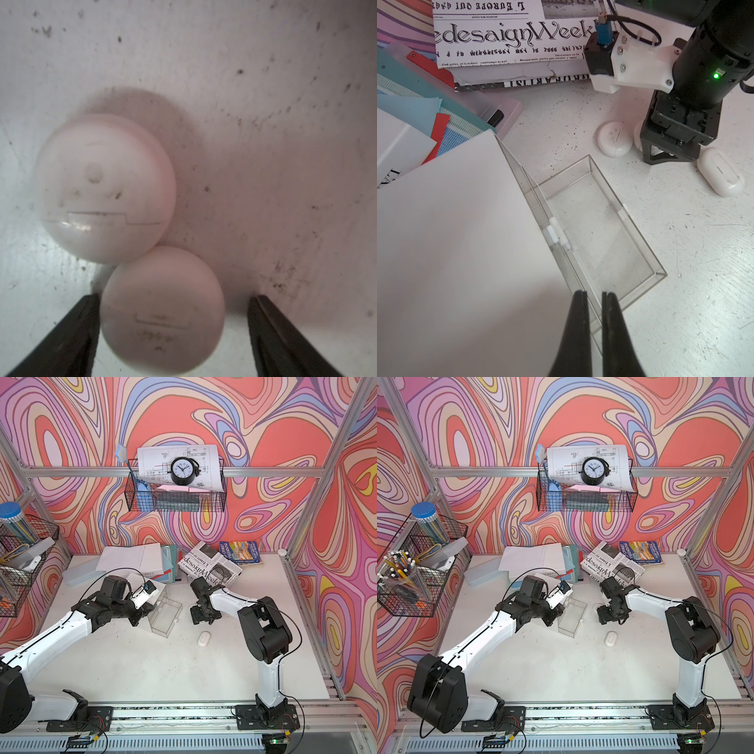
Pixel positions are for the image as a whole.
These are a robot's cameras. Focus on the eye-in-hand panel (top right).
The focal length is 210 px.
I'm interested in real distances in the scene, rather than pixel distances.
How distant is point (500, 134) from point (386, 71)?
7.25 inches

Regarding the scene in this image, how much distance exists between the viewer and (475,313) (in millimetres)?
122

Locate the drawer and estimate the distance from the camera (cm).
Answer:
(597,228), 26.5 cm

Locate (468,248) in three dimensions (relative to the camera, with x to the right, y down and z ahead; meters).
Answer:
(-0.053, 0.032, 0.134)

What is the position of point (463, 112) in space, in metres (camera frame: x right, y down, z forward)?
(-0.131, -0.096, 0.314)

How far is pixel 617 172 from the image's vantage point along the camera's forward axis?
11.17 inches

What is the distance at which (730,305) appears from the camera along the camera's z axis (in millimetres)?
207

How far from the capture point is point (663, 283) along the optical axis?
0.229m

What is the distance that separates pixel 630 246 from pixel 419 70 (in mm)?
387

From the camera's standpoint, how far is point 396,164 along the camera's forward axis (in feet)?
0.891

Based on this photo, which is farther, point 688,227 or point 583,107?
point 583,107

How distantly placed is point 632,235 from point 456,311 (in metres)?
0.189

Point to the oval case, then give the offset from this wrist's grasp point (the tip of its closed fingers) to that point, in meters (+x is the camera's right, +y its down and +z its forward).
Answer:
(719,171), offset (0.177, -0.069, 0.141)

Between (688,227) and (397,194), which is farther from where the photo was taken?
(688,227)

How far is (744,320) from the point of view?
199 mm

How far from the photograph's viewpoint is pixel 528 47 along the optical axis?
29.8 cm

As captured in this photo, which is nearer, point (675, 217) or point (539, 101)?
point (675, 217)

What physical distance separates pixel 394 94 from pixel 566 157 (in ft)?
0.811

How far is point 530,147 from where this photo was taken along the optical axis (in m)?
0.323
